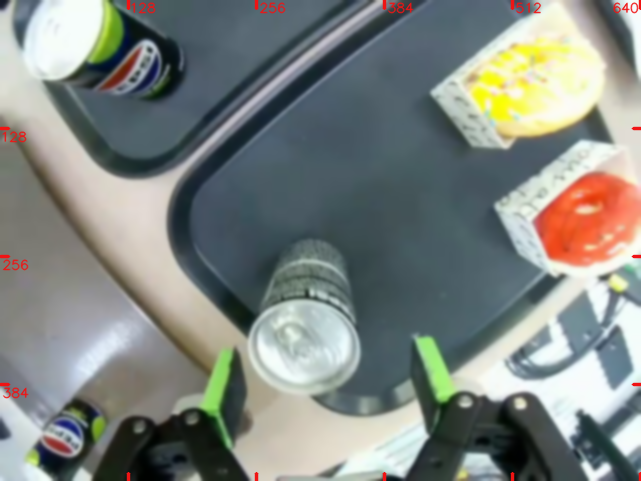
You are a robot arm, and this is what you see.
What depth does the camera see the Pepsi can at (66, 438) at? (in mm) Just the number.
256

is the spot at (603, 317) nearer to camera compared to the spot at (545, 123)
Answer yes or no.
No

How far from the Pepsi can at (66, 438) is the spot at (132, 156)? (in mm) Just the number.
277

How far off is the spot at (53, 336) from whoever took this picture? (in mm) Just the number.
292

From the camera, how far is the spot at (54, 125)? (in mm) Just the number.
237

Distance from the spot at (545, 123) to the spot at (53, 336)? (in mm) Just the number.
442

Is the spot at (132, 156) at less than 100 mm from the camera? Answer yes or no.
No

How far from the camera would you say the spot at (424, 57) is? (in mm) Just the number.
225

